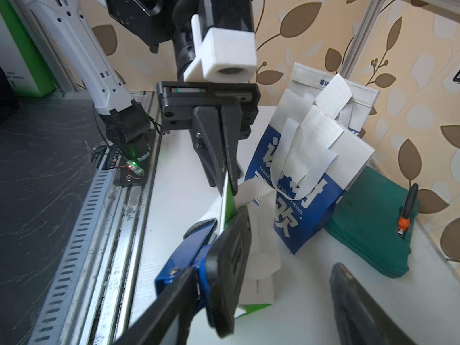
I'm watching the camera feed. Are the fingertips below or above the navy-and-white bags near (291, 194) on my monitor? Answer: Below
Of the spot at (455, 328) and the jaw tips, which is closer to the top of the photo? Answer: The jaw tips
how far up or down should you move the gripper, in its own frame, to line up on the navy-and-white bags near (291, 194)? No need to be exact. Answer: 13 centimeters down
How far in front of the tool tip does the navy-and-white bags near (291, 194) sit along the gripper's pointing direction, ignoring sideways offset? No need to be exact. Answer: 27 centimeters
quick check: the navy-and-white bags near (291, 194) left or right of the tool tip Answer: Right
